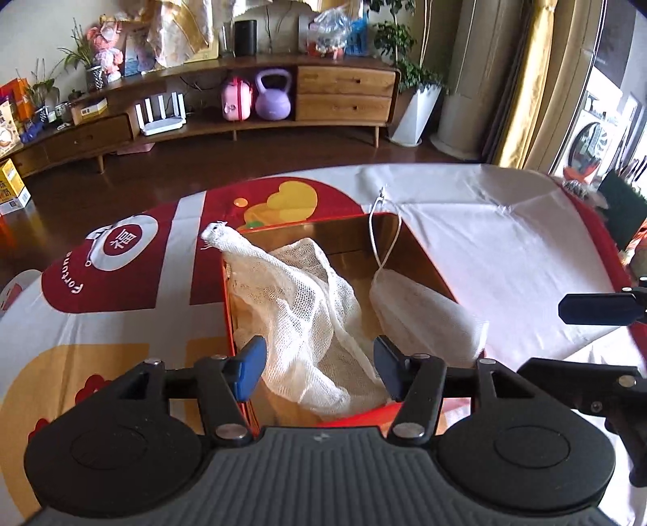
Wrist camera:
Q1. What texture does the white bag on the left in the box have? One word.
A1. Mesh

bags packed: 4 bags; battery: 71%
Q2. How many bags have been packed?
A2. 4 bags

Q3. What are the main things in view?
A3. Box, white bags, covered table, wooden cabinet, kettlebell, router, plants

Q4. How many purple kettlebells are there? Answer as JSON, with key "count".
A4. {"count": 1}

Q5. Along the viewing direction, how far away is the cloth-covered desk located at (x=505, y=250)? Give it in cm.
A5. 36.5 centimeters

